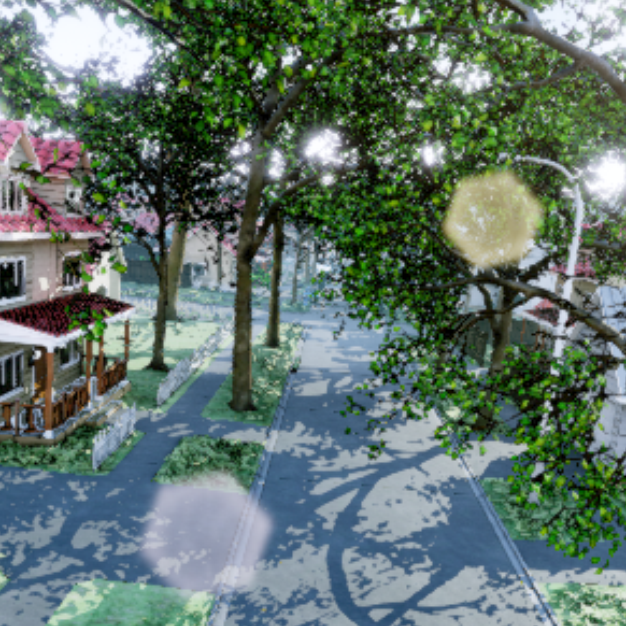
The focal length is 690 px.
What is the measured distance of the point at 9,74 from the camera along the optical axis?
8.34 m

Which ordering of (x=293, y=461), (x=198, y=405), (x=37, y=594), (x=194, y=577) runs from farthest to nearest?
(x=198, y=405)
(x=293, y=461)
(x=194, y=577)
(x=37, y=594)

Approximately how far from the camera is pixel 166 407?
27254 millimetres

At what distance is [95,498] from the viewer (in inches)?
716

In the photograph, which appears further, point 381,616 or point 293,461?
point 293,461

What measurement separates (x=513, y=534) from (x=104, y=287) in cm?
3196

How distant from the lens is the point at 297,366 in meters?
38.2

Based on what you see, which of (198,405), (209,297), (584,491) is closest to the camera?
(584,491)

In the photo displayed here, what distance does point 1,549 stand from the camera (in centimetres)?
1504

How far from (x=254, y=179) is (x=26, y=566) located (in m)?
15.8

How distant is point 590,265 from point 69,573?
33681mm

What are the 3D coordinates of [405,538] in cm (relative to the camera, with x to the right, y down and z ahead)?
(244, 589, 1732)

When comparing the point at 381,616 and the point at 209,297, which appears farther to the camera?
the point at 209,297

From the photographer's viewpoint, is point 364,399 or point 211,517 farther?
point 364,399

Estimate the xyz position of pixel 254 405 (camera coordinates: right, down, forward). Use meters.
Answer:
(-2.33, 3.99, 29.03)

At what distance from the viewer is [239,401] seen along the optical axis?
91.6 feet

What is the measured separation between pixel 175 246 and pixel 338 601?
3700 centimetres

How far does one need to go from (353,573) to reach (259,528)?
3110 mm

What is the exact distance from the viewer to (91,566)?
48.0 ft

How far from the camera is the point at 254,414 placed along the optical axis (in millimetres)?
27647

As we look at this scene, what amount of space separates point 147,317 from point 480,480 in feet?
106

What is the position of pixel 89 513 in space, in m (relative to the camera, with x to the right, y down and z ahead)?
(-5.45, 5.01, 17.25)

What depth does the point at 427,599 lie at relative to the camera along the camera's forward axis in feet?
47.3
